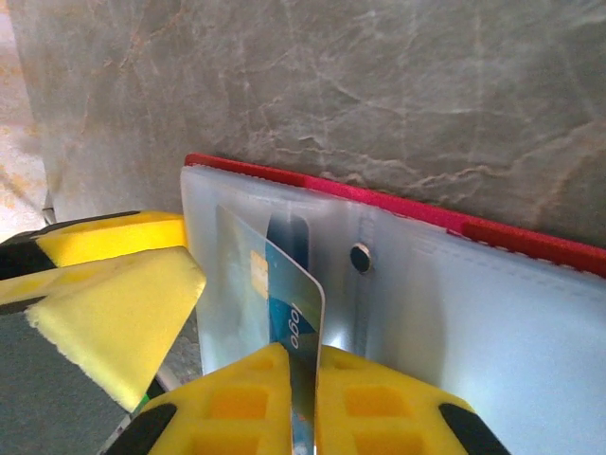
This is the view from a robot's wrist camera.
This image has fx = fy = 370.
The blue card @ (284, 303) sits 0.021 m from the gripper's fingertips.
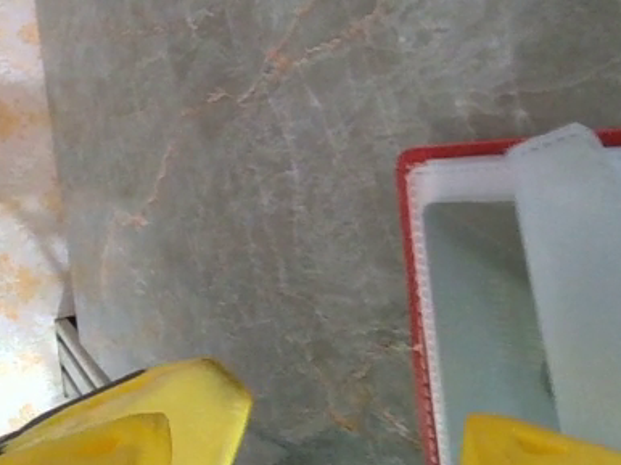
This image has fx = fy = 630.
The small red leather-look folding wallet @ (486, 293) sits 0.040 m from the gripper's fingertips.
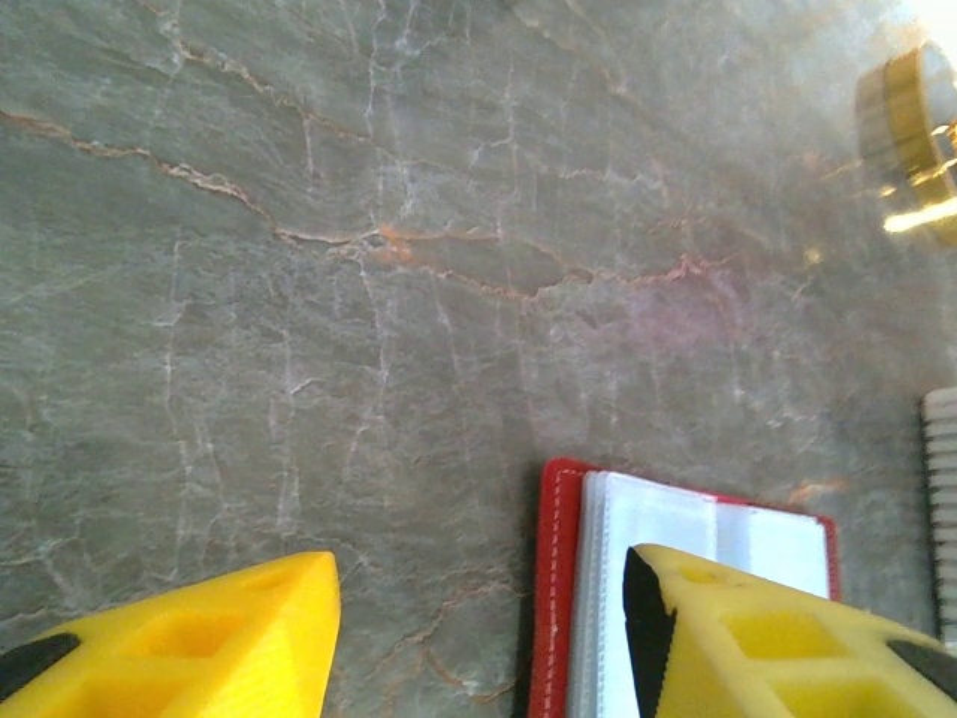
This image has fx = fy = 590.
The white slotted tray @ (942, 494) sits 0.338 m from the gripper's fingertips.
